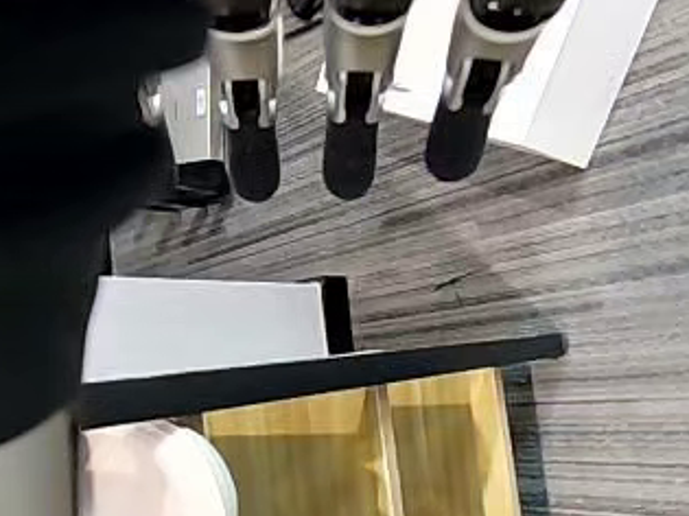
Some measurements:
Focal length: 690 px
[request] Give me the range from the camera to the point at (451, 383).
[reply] 71.2 centimetres
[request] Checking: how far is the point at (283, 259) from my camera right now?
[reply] 102.6 centimetres
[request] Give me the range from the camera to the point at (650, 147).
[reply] 71.9 centimetres
